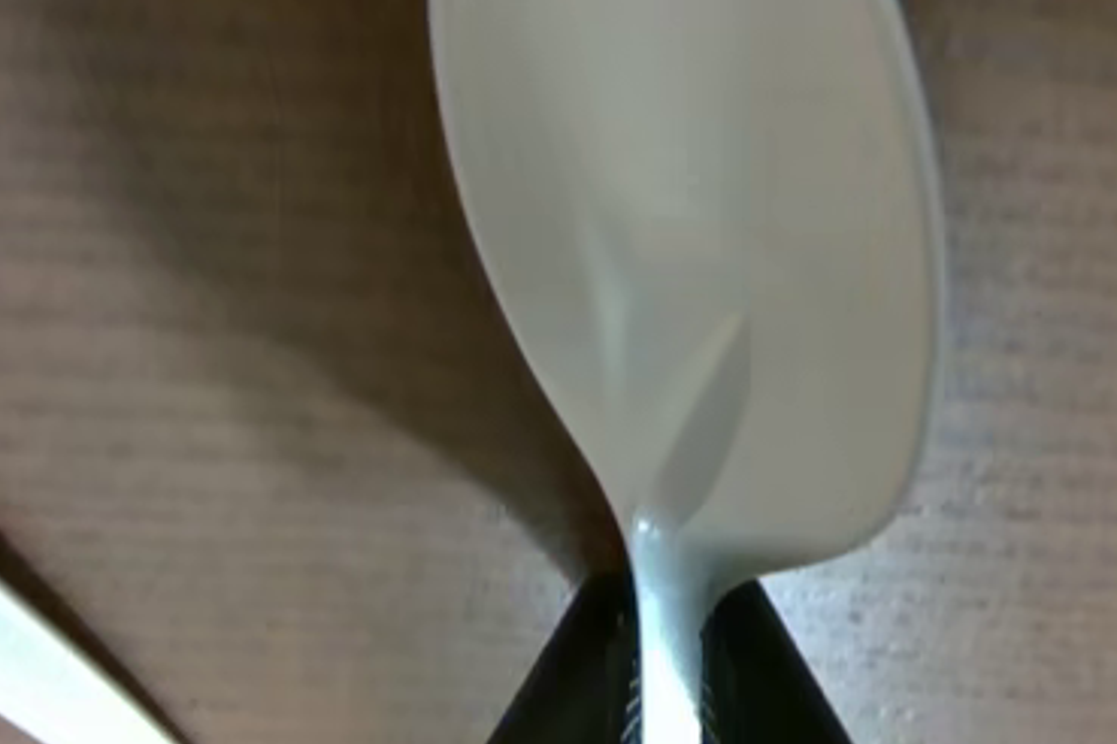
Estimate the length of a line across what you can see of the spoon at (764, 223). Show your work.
Physical span ≈ 3.3 cm
Opposite edges: (500, 299), (933, 175)
Span in pixels = sqrt((933 - 500)^2 + (299 - 175)^2) = 450 px
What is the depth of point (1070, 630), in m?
0.11
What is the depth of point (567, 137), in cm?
6.7
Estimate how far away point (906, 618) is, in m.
0.10
